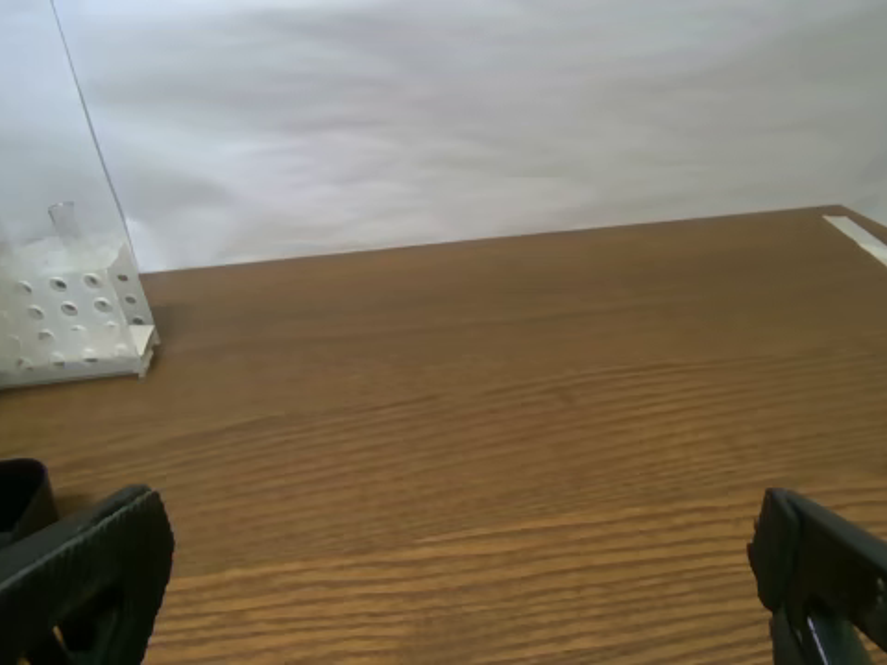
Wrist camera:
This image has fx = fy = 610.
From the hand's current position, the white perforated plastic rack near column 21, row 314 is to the left.
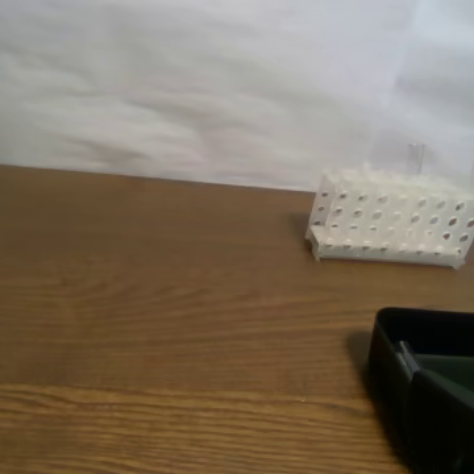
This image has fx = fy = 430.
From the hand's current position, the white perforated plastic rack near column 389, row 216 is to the right.
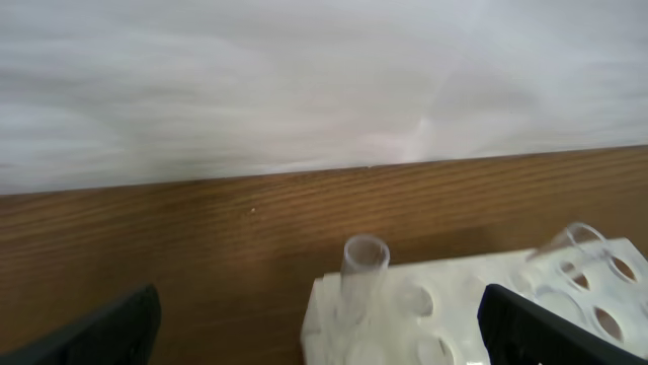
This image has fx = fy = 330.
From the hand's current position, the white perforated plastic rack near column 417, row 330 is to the right.
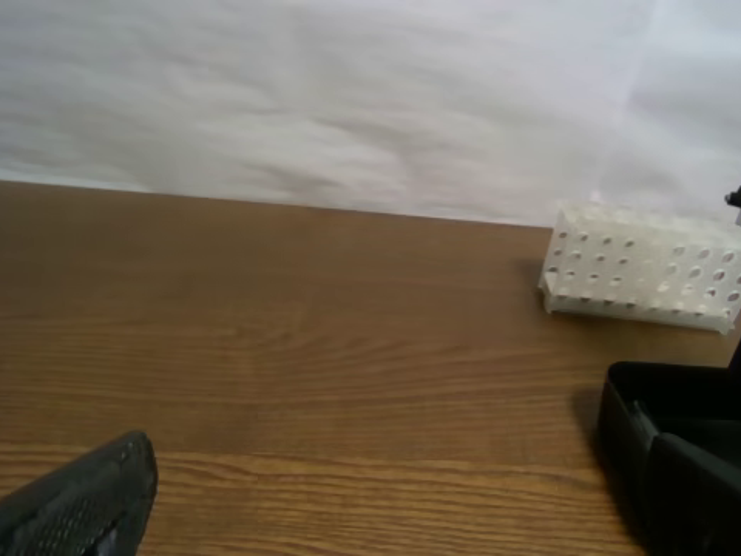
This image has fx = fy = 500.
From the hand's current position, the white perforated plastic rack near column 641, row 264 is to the right.
